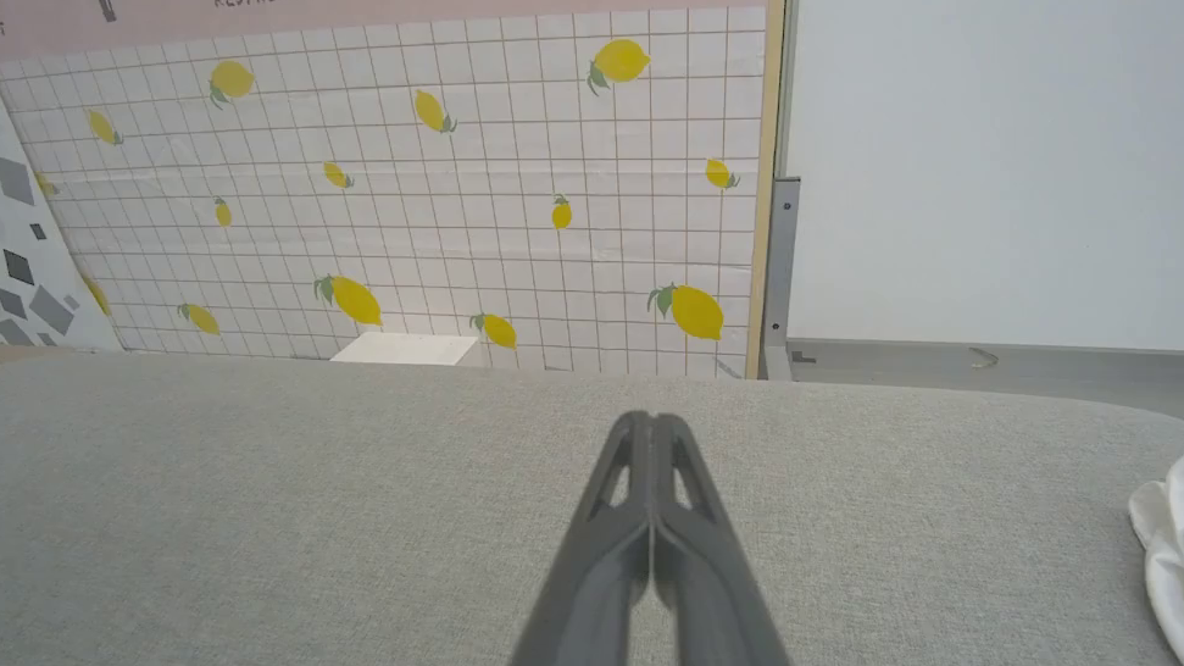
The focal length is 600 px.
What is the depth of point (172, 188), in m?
1.00
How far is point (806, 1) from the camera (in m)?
0.86
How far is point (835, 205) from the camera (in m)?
1.00
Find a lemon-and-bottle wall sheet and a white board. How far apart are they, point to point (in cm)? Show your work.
Lemon-and-bottle wall sheet: at (426, 139), depth ~ 88.8 cm
White board: at (1098, 154), depth ~ 89.5 cm
Offset in the image plane ~ 101.2 cm
Depth offset = 89.5 - 88.8 = 0.7 cm
Straight-line distance = sqrt(offset in the image plane**2 + depth offset**2) = sqrt(101.2**2 + 0.7**2) = 101.2 cm
